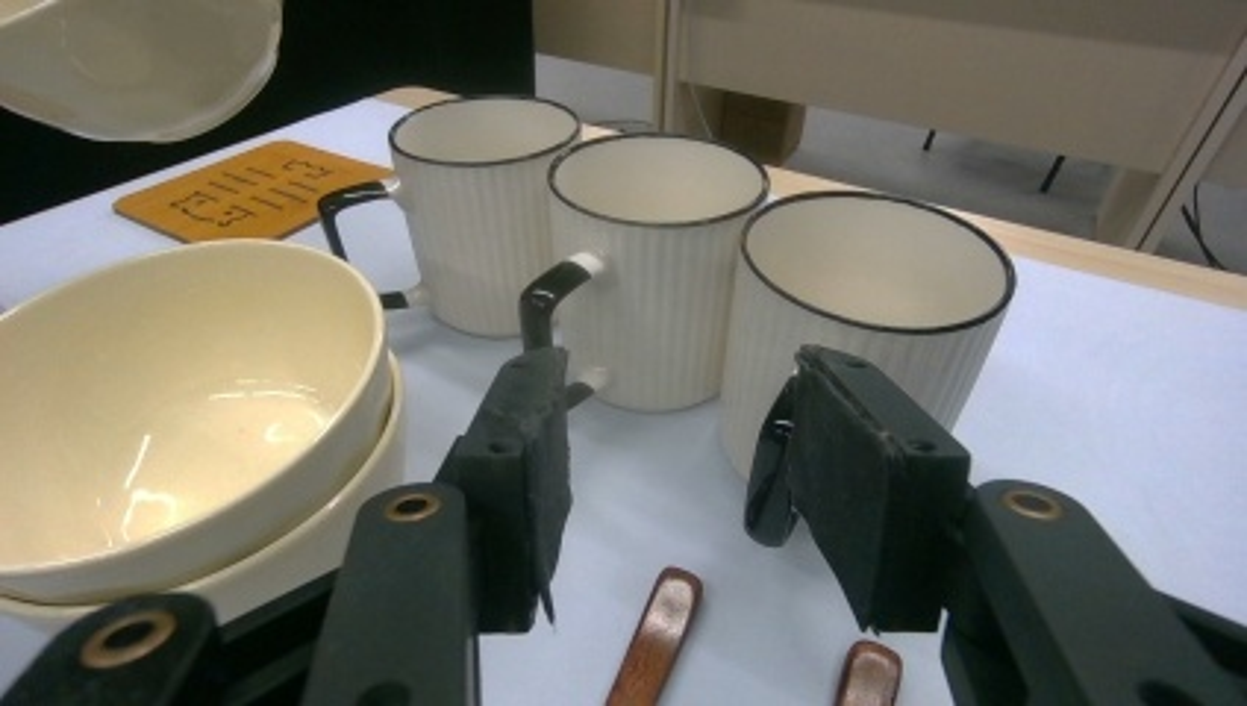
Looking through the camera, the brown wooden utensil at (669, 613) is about 20.6cm away.
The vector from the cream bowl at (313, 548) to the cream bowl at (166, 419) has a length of 9.2cm.
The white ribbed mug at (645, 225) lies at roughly 22.0cm from the camera.
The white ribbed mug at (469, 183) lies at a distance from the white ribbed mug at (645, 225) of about 8.9cm.
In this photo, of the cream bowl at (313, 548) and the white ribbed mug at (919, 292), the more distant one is the white ribbed mug.
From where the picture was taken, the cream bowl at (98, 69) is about 19.0cm away.
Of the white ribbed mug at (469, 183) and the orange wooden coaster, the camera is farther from the orange wooden coaster.
